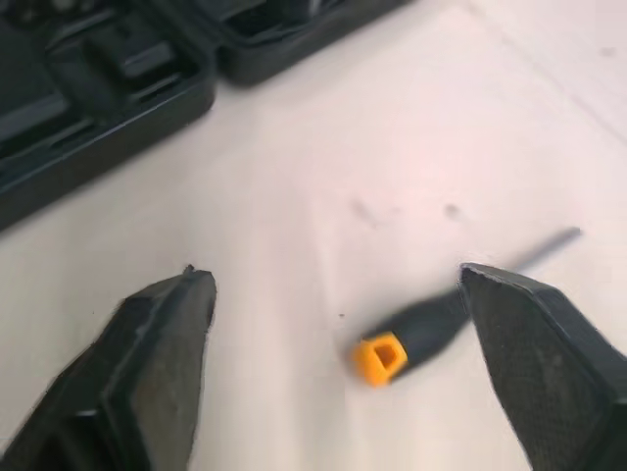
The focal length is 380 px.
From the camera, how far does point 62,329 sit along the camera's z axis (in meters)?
0.146

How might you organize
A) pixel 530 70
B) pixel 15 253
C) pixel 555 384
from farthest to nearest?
1. pixel 530 70
2. pixel 15 253
3. pixel 555 384

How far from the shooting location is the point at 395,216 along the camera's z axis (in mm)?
188

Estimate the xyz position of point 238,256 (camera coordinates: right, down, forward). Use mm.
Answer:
(-32, 8, 169)

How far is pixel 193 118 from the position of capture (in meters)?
0.185

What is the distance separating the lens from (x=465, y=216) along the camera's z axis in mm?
193

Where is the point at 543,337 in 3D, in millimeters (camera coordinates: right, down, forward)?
(40, 17, 66)

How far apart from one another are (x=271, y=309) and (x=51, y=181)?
0.102 m

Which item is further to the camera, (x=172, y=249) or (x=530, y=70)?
(x=530, y=70)

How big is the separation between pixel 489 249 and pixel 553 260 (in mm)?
34

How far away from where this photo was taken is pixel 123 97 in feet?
0.601

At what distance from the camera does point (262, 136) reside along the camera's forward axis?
0.648ft

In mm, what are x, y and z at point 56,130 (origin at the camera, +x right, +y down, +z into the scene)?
(-115, -48, 171)

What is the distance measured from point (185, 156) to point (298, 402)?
0.405 feet

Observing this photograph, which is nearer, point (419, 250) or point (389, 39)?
point (419, 250)

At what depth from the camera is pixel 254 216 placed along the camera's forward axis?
178mm

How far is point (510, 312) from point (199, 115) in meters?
0.162

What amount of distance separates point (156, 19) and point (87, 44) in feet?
0.119

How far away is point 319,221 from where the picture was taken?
0.182m

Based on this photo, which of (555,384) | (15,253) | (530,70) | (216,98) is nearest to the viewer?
(555,384)

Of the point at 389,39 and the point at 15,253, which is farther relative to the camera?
the point at 389,39

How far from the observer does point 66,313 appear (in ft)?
0.487

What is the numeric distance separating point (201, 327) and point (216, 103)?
0.149 meters
